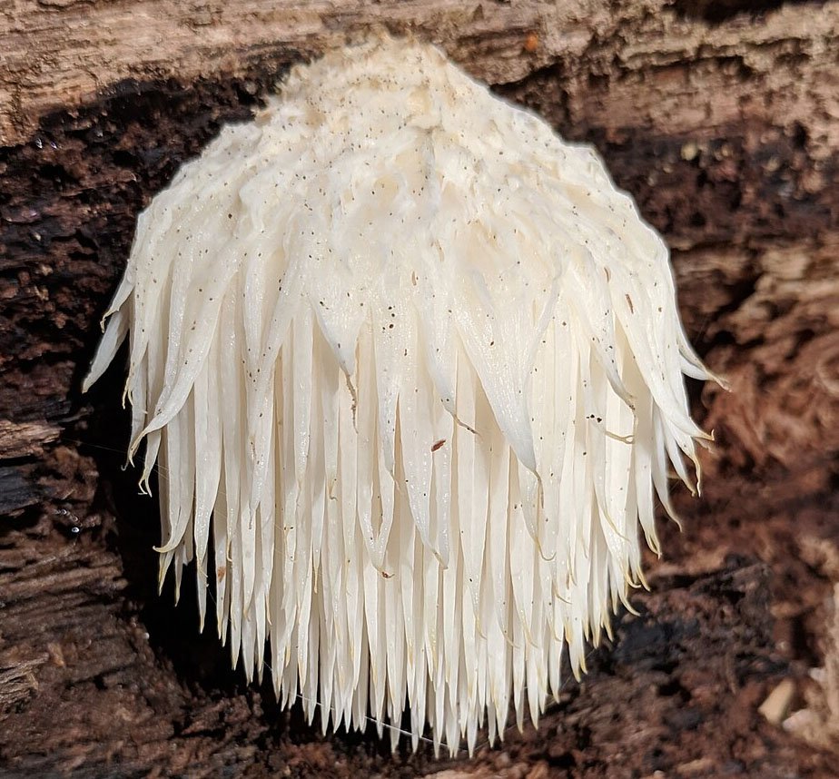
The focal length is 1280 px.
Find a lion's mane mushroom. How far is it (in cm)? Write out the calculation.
Pixel: (401, 389)
Edges: (347, 51), (456, 743)
Apparent size = sqrt((456 - 347)**2 + (743 - 51)**2) = 701 px
Actual size ~ 11.5 cm
Distance from the camera = focal length * actual size / apparent size = 1280 * 11.5 / 701 = 21.0 cm
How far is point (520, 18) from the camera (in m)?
0.253
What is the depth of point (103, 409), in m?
0.245
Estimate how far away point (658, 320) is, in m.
0.215
